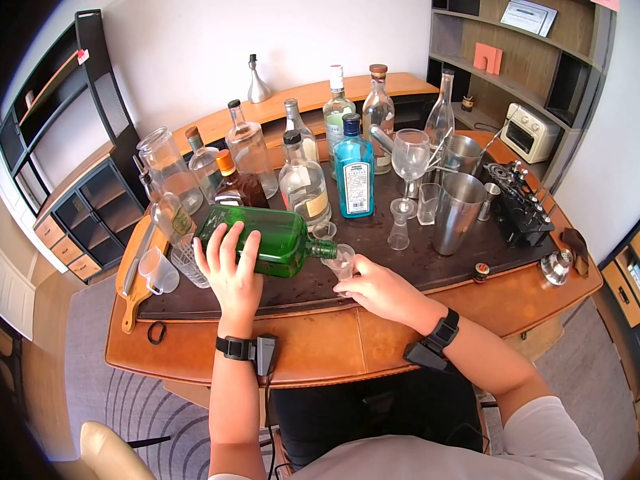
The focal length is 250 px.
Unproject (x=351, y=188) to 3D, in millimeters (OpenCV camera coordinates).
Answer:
(63, -105, 488)

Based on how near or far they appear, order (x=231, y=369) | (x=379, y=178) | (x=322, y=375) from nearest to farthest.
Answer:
(x=231, y=369) → (x=322, y=375) → (x=379, y=178)

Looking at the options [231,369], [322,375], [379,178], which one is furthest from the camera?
[379,178]

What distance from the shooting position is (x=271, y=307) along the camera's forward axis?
1.499 feet

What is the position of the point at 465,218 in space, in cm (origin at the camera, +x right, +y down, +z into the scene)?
(25.2, -3.7, 37.3)

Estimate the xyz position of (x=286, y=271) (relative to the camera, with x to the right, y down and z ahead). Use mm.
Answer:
(-49, 45, 355)

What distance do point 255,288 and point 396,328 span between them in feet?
0.790

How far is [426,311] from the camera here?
0.327 metres

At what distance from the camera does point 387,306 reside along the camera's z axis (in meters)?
0.347

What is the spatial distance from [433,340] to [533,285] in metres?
0.288

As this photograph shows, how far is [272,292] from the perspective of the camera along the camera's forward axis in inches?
18.94

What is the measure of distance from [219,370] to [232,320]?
0.090 metres

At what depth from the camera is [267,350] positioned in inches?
13.95

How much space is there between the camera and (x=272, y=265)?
0.349 metres

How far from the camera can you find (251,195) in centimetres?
52.8

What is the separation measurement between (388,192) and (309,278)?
0.305 m

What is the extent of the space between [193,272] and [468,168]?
0.613 metres

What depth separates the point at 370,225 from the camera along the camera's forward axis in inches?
21.56

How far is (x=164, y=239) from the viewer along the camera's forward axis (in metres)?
0.577

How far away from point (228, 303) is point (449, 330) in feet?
1.093

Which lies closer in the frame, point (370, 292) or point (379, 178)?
point (370, 292)
